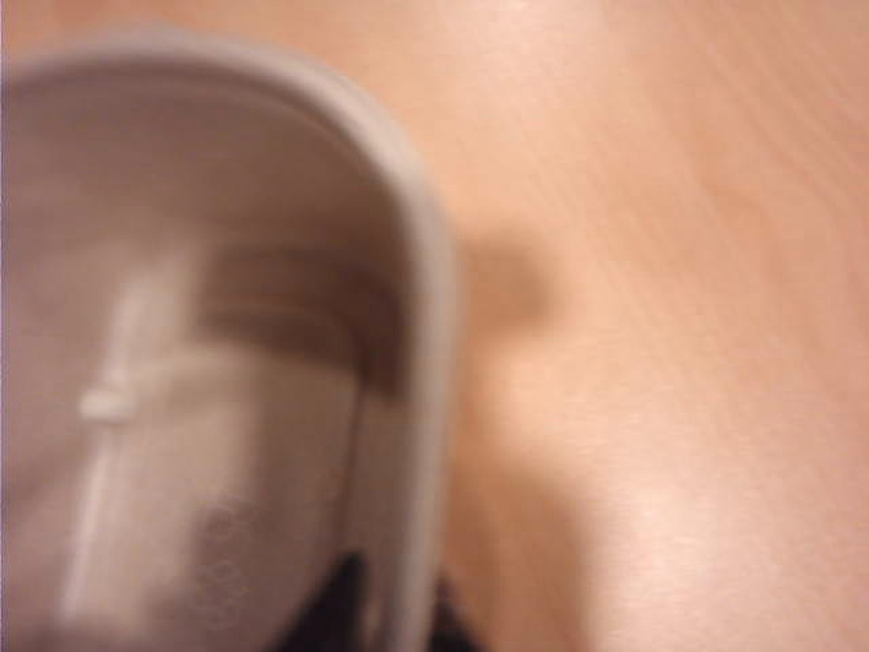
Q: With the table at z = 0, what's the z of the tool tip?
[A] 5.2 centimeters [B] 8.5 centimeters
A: [A]
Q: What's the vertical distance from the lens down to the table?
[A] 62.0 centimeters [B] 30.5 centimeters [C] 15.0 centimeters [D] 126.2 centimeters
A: [C]
